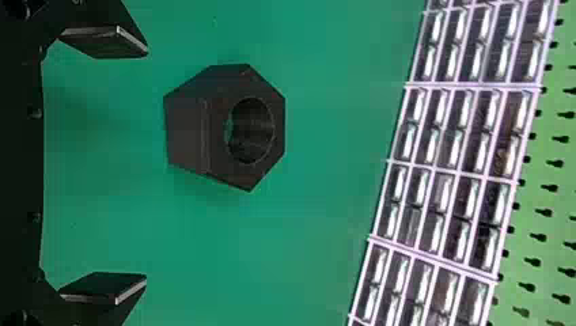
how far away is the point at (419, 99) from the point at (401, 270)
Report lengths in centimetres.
Straight line: 35 centimetres.

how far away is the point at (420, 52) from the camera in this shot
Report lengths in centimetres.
Roughly 62 centimetres.

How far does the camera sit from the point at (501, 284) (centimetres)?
The point at (501, 284) sits about 59 centimetres away.

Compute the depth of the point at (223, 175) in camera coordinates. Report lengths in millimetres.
214 millimetres or so.

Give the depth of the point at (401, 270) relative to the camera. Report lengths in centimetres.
About 56 centimetres.

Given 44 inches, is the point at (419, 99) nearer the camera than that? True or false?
True.

